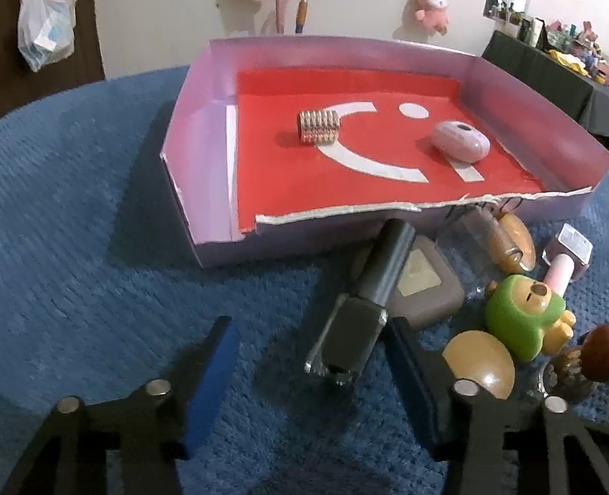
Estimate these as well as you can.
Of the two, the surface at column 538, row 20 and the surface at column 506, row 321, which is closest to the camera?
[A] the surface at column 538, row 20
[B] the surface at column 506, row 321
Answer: [B] the surface at column 506, row 321
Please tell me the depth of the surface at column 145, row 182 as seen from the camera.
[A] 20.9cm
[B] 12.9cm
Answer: [A] 20.9cm
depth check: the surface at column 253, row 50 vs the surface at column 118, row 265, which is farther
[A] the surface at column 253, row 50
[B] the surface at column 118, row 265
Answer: [A] the surface at column 253, row 50
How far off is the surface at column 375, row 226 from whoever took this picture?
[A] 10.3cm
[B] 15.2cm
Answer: [B] 15.2cm
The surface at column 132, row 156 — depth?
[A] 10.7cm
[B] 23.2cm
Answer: [B] 23.2cm
